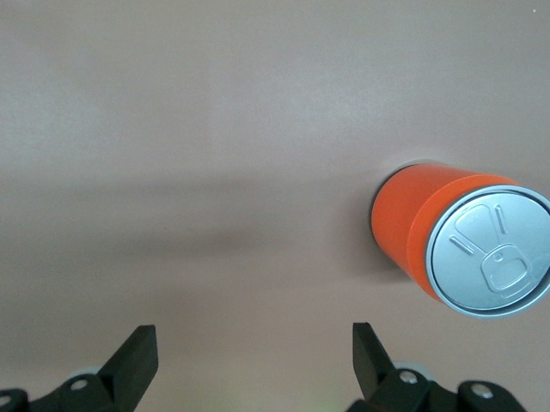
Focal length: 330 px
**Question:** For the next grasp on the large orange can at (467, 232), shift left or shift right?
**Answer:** Should be right.

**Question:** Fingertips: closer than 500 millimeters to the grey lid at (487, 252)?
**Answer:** yes

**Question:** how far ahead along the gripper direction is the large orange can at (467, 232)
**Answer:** Approx. 21.7 centimeters.

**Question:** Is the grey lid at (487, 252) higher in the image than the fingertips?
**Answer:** Yes.

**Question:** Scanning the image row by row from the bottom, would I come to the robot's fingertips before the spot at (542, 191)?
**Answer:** Yes.

